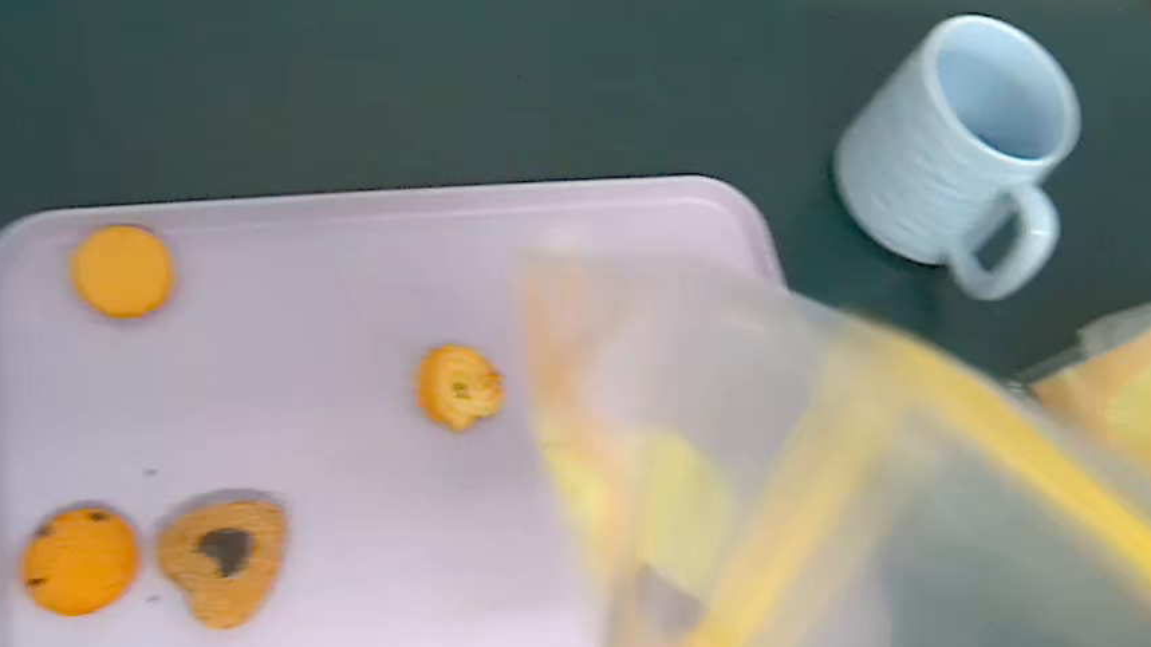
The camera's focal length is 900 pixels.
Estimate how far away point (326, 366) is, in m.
0.418
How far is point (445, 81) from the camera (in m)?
0.495
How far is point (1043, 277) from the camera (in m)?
0.554
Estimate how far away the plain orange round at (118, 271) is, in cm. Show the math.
True span ≈ 4.4 cm
Edge pixels: (69, 271), (174, 271)
Apparent span = 174 − 69 = 105 px
Depth = focal length × true span ÷ apparent span = 900 × 4.4 ÷ 105 = 37.7 cm
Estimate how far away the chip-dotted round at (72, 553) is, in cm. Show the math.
True span ≈ 4.0 cm
Edge pixels: (43, 524), (117, 598)
Apparent span = √((117 − 43)² + (598 − 524)²) = 105 px
Depth = focal length × true span ÷ apparent span = 900 × 4.0 ÷ 105 = 34.3 cm
